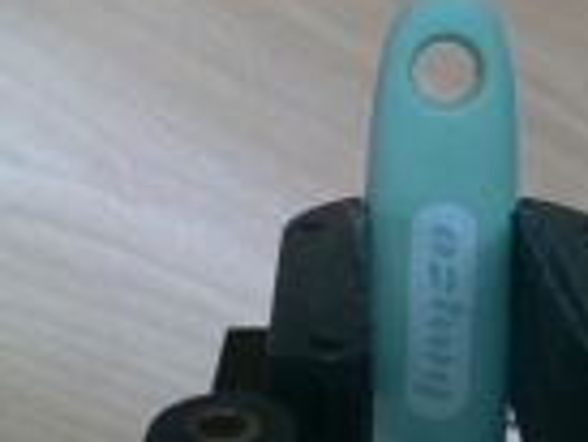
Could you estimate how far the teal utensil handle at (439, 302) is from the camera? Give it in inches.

Depth: 3.9 in.

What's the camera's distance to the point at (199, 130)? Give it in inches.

Its depth is about 10.2 in.

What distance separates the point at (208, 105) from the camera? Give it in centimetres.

Estimated at 26.2 cm.

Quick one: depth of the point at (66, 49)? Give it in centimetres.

Its depth is about 26.8 cm.

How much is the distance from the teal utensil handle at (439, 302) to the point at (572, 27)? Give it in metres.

Around 0.193 m, point to point.

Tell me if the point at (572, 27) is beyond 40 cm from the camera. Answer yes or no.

No.

